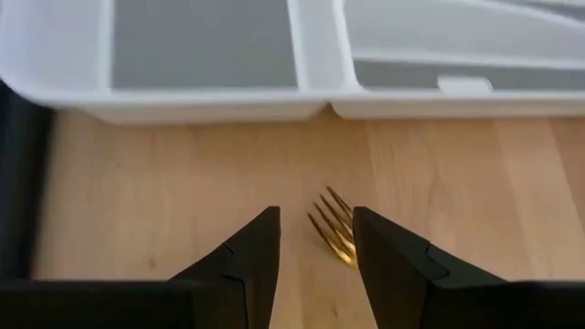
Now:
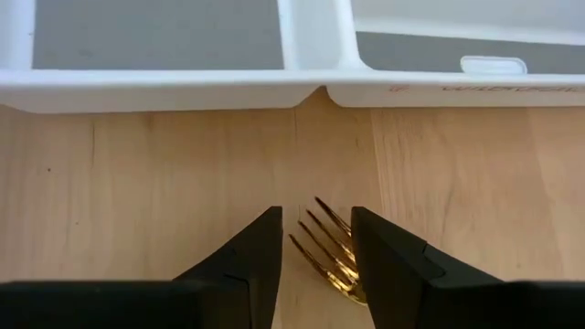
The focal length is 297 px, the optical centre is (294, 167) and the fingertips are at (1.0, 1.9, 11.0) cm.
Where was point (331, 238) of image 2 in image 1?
[336, 217]
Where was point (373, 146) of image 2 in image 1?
[369, 151]
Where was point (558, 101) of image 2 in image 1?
[517, 112]
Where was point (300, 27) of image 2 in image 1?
[309, 55]
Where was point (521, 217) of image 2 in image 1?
[492, 209]
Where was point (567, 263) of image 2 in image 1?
[532, 248]
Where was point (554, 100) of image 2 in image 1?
[513, 111]
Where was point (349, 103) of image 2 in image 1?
[349, 116]
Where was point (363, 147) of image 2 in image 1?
[361, 152]
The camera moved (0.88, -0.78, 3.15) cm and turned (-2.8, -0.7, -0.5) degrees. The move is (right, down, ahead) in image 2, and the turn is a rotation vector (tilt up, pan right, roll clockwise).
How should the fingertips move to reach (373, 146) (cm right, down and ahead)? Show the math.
Match in image 1: (369, 151)
Lens distortion: small
Corrected for the turn = (369, 151) rotated by (2.8, 0.7, 0.5) degrees = (373, 137)
Disparity in y = 137 - 146 = -9 px, too small to triangulate
Estimated depth ≈ 13.2 cm
Right of the camera = (x - centre x) · depth / focal length = (373 - 294) · 13.2 / 297 = 3.5 cm
Down from the camera = (y - centre y) · depth / focal length = (146 - 167) · 13.2 / 297 = -0.9 cm
Offset = (right, down, depth) - fingertips = (3.5, -0.9, 13.2) - (1.0, 1.9, 11.0) = (2.5, -2.8, 2.2) cm
Between the fingers? no
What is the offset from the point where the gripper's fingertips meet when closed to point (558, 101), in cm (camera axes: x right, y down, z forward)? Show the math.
Match in image 1: (517, 112)
Lens distortion: small
Corrected for the turn = (517, 112) rotated by (2.8, 0.7, 0.5) degrees = (526, 98)
Disparity in x = 526 - 558 = -32 px
Pixels from centre = 526 - 294 = 232 px
Depth = (focal length · move right - pixels from centre · move ahead) / disparity = (297 · 0.88 - 232 · 3.15) / (-32) = (261.36 - 730.8) / (-32) = -469.44 / (-32) = 14.7 cm
Right of the camera ≈ 13.3 cm
Down from the camera ≈ -3.3 cm
Offset = (right, down, depth) - fingertips = (13.3, -3.3, 14.7) - (1.0, 1.9, 11.0) = (12.3, -5.2, 3.7) cm
Between the fingers? no
